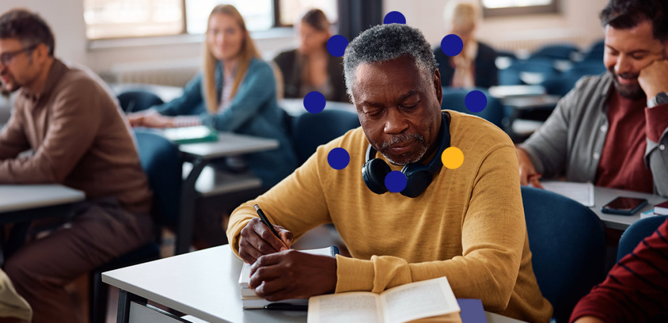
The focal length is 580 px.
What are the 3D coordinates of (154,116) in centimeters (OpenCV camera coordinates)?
(-99, -25, 321)

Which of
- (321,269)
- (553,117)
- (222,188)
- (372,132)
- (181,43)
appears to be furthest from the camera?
(181,43)

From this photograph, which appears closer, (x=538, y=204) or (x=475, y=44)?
(x=538, y=204)

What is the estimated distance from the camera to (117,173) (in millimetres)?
2217

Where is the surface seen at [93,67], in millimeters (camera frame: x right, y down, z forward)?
(-2155, -842, 5242)

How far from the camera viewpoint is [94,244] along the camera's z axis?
1981 mm

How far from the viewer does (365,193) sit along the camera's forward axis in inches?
51.7

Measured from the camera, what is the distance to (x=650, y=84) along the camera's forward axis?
1801 millimetres

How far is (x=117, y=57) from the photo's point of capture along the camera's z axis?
541 centimetres

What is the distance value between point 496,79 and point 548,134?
2.38m

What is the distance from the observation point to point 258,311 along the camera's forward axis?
1.04 meters

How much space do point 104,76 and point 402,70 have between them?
15.3ft

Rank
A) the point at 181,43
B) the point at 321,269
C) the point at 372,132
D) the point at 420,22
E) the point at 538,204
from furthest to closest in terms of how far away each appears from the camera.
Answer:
the point at 420,22, the point at 181,43, the point at 538,204, the point at 372,132, the point at 321,269

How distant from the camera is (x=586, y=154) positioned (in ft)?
6.61

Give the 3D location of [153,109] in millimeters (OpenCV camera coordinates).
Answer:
(-1119, -324, 3629)

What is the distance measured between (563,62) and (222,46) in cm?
479

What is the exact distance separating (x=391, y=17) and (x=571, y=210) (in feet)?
2.01

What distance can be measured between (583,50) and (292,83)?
5321 millimetres

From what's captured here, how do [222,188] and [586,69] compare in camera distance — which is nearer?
[222,188]

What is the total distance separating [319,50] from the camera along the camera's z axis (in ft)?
13.2

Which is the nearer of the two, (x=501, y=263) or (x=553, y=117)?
(x=501, y=263)

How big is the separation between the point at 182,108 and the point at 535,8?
22.6 feet

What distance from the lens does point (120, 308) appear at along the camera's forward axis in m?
1.20
